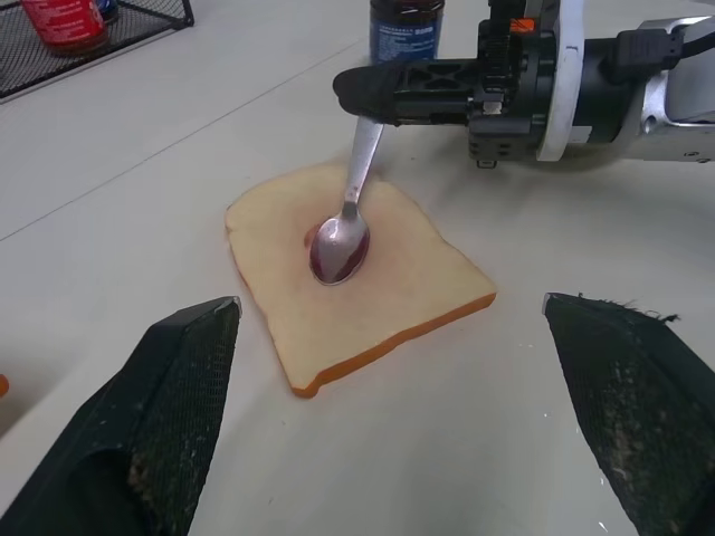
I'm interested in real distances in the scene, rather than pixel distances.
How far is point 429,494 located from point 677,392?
120mm

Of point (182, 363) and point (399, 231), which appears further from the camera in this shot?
point (399, 231)

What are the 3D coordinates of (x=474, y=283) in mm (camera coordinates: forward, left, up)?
(221, -59, -6)

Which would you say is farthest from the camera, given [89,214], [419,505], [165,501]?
[89,214]

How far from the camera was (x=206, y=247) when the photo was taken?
0.243 m

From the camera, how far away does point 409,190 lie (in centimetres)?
27.7

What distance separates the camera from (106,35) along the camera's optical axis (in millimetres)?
407

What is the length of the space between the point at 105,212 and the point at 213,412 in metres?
0.229

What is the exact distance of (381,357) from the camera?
0.201 meters

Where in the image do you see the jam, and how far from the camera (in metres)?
(355, 259), 0.229 metres

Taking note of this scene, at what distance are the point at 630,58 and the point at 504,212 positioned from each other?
102 millimetres

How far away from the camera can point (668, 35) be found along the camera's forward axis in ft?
0.586

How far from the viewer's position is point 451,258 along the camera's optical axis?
23.3cm

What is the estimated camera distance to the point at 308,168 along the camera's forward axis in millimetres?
286

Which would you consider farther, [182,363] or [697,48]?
[697,48]

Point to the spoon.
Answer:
[348, 213]

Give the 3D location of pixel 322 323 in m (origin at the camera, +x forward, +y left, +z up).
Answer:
(0.209, 0.016, -0.024)

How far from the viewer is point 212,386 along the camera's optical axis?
0.083m

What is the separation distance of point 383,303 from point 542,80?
0.125m
